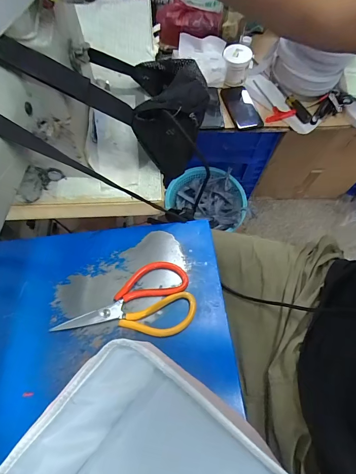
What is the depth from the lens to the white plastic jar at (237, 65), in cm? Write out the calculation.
Opposite edges: (237, 43), (237, 86)
True size parallel to the image plane ≈ 12.3 cm
Size in the image = 86 - 43 = 43 px
Focal length ≈ 300 px
Depth = focal length × true size / size in the image = 300 × 12.3 / 43 = 85.8 cm
